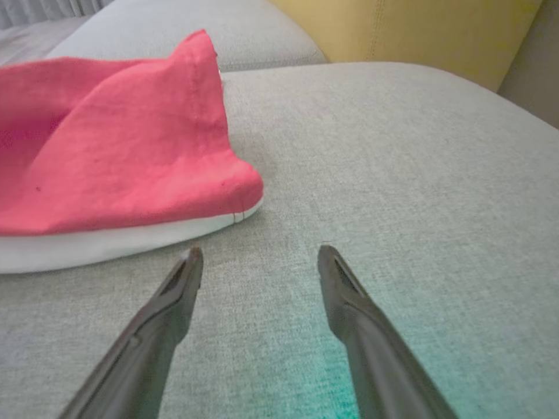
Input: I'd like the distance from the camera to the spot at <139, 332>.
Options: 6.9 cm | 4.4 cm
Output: 6.9 cm
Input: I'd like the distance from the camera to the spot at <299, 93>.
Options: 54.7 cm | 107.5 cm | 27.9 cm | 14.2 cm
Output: 27.9 cm
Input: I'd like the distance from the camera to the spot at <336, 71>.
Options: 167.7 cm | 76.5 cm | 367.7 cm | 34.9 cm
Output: 34.9 cm
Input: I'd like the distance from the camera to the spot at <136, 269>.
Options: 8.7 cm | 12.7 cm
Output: 12.7 cm
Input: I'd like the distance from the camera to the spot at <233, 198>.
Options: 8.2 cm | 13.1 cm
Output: 13.1 cm
